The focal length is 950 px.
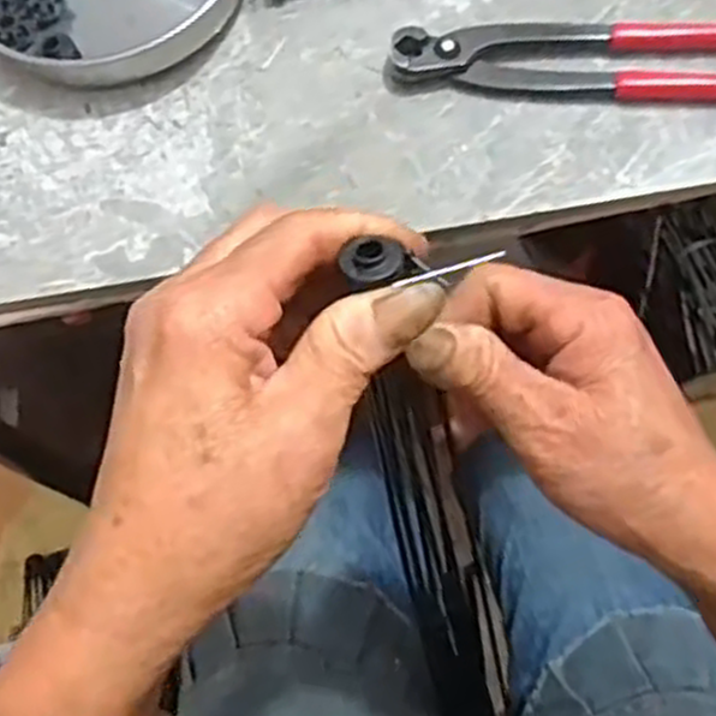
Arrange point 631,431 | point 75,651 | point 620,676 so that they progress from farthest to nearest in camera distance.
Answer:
1. point 620,676
2. point 631,431
3. point 75,651

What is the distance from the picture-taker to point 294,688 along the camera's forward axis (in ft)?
1.64

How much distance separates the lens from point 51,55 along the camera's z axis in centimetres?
43.9

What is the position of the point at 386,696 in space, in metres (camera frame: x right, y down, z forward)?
(0.016, 0.183, 0.528)

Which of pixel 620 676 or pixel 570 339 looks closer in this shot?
pixel 570 339

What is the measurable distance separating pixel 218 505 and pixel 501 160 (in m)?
0.23

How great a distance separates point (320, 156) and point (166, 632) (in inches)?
9.39

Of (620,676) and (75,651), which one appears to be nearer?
(75,651)

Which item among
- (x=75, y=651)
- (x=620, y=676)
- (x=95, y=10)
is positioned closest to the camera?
(x=75, y=651)

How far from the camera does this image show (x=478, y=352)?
30.7 cm

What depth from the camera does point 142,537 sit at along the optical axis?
24.4cm

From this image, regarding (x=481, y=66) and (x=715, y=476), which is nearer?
(x=715, y=476)

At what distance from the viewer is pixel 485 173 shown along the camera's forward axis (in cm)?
41.3

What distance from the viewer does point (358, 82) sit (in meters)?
0.43

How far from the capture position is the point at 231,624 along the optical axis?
1.768 ft

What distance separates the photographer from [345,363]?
0.866ft

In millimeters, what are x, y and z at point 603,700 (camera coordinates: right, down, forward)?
(134, 186, 521)

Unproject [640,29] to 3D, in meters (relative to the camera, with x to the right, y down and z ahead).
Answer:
(0.128, -0.149, 0.417)

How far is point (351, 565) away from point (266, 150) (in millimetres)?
249

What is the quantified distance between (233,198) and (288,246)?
0.16 metres

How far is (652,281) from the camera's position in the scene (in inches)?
47.41

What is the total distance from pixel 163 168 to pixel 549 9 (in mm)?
196

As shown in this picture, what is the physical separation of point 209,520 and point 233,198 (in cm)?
21.0
